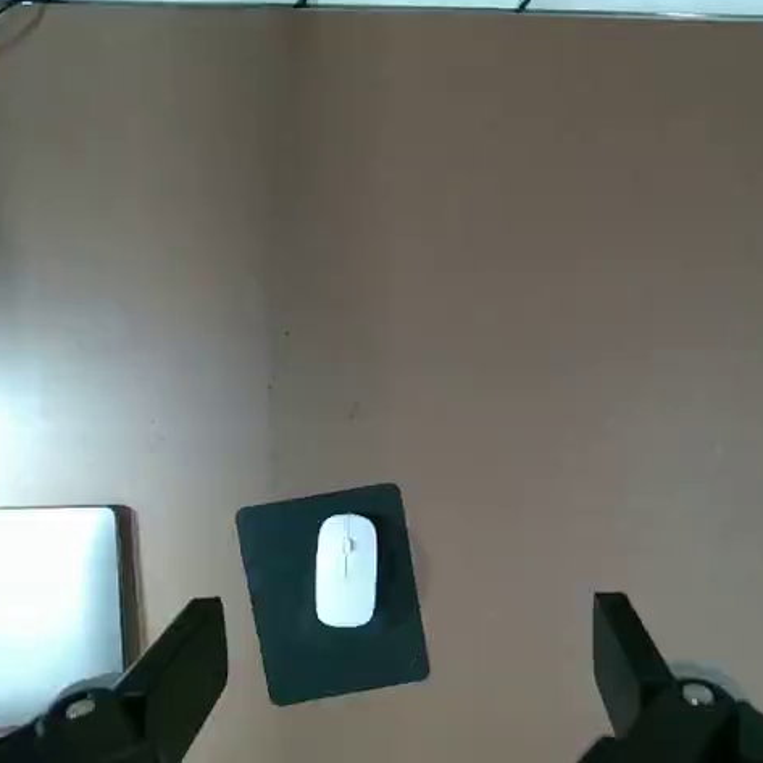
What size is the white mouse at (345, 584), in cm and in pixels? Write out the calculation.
Physical size: about 11.0 cm
Opposite edges: (344, 627), (348, 514)
Apparent size = sqrt((348 - 344)^2 + (627 - 514)^2) = 113 px
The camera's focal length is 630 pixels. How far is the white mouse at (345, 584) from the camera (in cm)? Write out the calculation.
Depth = focal length * physical size / apparent size = 630 * 11.0 / 113 = 61.3 cm
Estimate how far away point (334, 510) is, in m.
0.613
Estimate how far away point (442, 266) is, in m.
0.600
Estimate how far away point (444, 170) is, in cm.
59.3
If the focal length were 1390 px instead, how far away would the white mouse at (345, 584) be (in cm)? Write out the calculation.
Depth = focal length * physical size / apparent size = 1390 * 11.0 / 113 = 135.3 cm
